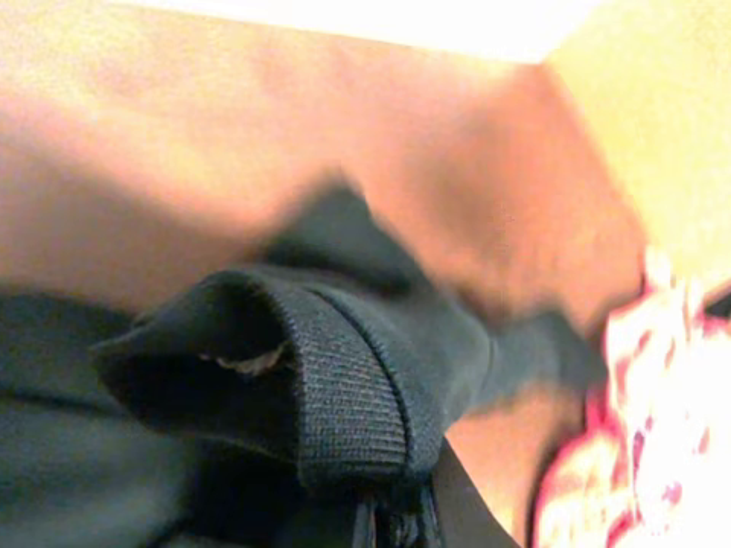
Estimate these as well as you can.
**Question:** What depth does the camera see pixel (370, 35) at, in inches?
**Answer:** That's 22.7 inches.

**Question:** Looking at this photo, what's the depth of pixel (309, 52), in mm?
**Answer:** I'd estimate 505 millimeters.

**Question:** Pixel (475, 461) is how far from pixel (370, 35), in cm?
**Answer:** Just about 47.6 centimeters.

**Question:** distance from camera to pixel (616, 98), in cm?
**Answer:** I'd estimate 74.8 centimeters.

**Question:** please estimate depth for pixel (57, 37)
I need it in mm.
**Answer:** The depth is 362 millimeters.

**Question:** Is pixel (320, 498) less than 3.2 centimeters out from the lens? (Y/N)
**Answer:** N.

